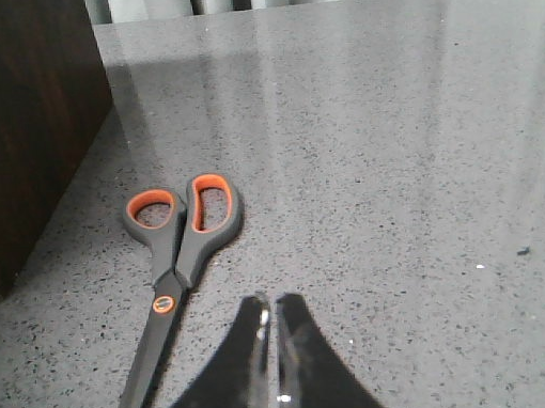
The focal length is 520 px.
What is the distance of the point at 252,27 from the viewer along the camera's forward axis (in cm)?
63.5

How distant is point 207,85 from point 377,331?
330 mm

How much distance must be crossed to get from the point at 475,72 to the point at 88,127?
34.3 centimetres

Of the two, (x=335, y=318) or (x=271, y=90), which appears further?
(x=271, y=90)

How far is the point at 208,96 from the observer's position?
0.491m

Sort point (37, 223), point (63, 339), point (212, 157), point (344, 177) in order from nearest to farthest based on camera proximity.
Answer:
point (63, 339), point (37, 223), point (344, 177), point (212, 157)

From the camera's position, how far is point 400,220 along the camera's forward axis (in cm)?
32.1

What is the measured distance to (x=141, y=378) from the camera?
246 mm

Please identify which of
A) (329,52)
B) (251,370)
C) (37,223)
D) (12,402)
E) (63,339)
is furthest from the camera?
(329,52)

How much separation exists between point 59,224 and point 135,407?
159mm

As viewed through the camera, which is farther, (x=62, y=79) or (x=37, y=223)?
(x=62, y=79)

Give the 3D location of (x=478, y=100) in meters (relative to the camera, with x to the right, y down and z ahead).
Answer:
(0.170, -0.085, 0.433)

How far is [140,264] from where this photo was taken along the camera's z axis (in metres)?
0.313

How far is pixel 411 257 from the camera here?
29.5 centimetres

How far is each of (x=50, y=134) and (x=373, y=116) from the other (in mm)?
246

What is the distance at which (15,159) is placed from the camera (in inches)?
12.26

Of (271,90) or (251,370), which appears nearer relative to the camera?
(251,370)

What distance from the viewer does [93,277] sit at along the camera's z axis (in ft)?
1.005

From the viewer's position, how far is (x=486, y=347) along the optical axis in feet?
0.800

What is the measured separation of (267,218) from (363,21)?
372 millimetres

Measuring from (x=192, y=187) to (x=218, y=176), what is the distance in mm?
19

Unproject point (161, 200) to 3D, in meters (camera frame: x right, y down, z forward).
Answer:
(-0.075, -0.003, 0.355)

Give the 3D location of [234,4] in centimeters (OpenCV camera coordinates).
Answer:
(-5.2, -27.1, 70.6)
